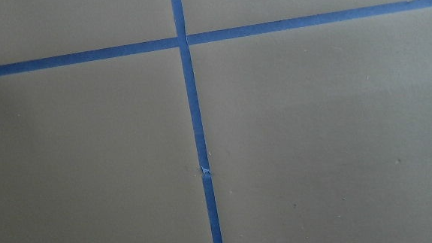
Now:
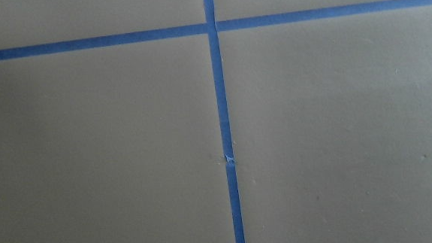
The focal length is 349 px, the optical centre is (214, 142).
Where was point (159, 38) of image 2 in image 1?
[131, 53]
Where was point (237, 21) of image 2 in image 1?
[207, 34]
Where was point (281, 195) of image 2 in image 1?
[258, 204]
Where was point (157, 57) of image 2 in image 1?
[130, 72]
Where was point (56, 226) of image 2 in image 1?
[36, 242]
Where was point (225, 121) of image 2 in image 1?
[200, 133]
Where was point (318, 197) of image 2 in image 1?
[294, 205]
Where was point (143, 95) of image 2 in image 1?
[118, 110]
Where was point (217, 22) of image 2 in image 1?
[188, 35]
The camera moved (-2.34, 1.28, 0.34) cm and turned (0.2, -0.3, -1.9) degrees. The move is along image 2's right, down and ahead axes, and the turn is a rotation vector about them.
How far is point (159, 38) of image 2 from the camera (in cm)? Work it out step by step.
Match in image 1: (131, 53)
Lens distortion: small
Corrected for the turn = (131, 53) rotated by (-0.2, 0.3, 1.9) degrees = (136, 52)
Disparity in x = 136 - 159 = -23 px
Pixels from centre = 136 - 214 = -78 px
Depth = (focal length * move right - pixels from centre * move ahead) / disparity = (349 * (-2.34) - (-78) * 0.34) / (-23) = (-816.66 - (-26.52)) / (-23) = -790.14 / (-23) = 34.4 cm
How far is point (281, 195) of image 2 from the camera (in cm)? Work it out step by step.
Match in image 1: (258, 204)
Lens distortion: small
Corrected for the turn = (258, 204) rotated by (-0.2, 0.3, 1.9) degrees = (258, 207)
Disparity in x = 258 - 281 = -23 px
Pixels from centre = 258 - 214 = 44 px
Depth = (focal length * move right - pixels from centre * move ahead) / disparity = (349 * (-2.34) - 44 * 0.34) / (-23) = (-816.66 - 14.96) / (-23) = -831.62 / (-23) = 36.2 cm
